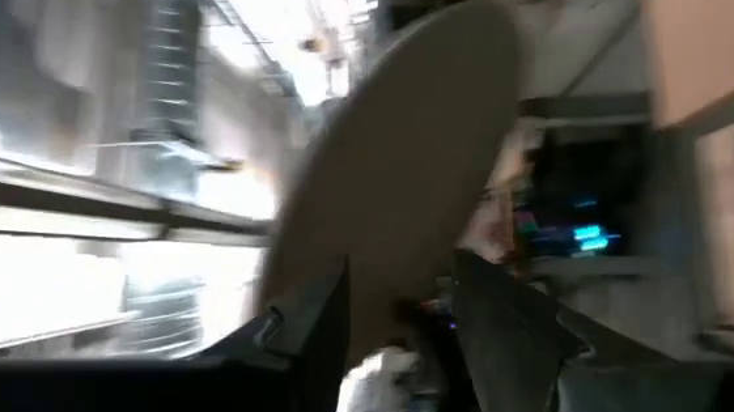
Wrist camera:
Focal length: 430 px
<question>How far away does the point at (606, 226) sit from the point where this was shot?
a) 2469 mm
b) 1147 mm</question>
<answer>a</answer>
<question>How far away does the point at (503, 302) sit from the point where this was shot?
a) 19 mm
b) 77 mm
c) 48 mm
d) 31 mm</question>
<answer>b</answer>
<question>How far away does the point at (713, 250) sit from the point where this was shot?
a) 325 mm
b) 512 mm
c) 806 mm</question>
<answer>c</answer>
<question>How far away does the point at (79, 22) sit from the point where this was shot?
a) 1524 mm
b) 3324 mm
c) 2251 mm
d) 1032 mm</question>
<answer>c</answer>
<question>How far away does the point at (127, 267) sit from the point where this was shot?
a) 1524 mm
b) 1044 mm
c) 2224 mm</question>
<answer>c</answer>
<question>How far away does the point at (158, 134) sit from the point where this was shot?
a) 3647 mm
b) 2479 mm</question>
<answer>b</answer>
